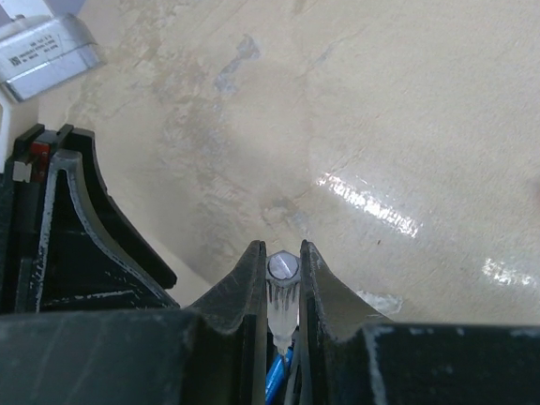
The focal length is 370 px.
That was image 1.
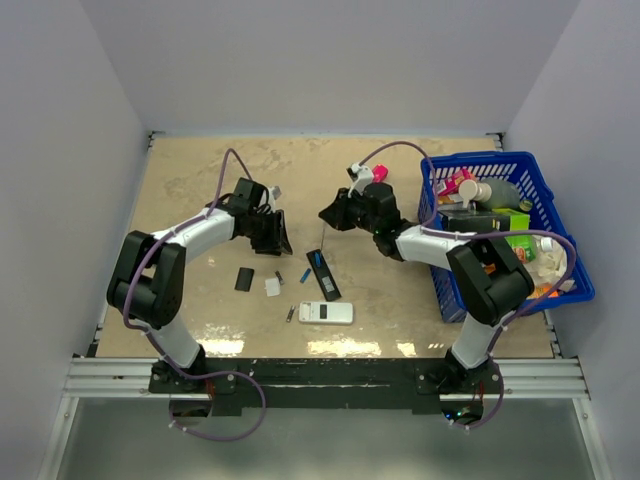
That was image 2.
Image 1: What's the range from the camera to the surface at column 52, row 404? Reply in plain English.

The picture puts the surface at column 52, row 404 at a depth of 3.0 centimetres.

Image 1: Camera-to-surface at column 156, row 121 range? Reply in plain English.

From where the picture was taken, the surface at column 156, row 121 is about 37.9 centimetres away.

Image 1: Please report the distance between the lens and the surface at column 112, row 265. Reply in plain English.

The depth at the surface at column 112, row 265 is 20.5 centimetres.

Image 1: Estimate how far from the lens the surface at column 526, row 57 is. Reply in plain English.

The range from the camera to the surface at column 526, row 57 is 20.8 centimetres.

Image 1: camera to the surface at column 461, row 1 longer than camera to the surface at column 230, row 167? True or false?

False.

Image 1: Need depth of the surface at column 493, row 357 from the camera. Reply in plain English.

The surface at column 493, row 357 sits 3.1 centimetres from the camera.

